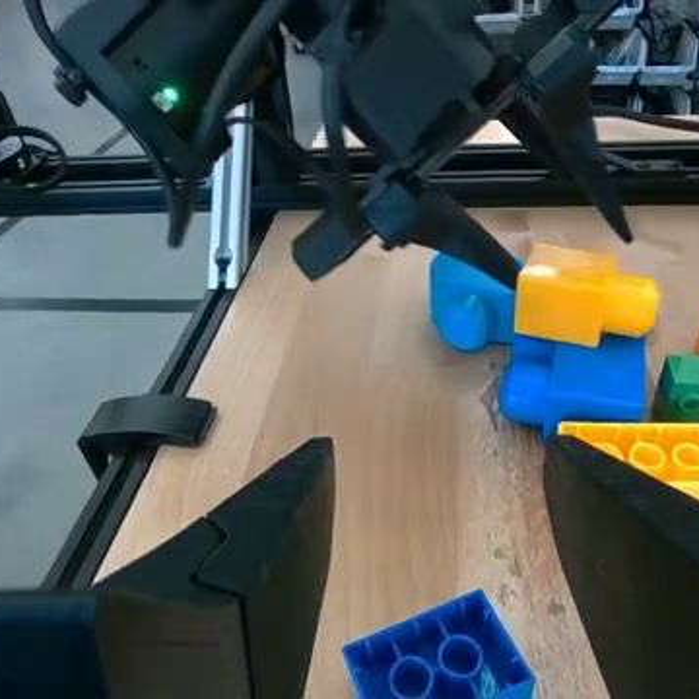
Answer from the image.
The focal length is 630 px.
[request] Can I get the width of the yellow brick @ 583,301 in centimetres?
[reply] 4.1
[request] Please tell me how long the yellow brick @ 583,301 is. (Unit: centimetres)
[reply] 5.9
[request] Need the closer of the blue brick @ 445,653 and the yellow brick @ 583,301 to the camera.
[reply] blue brick
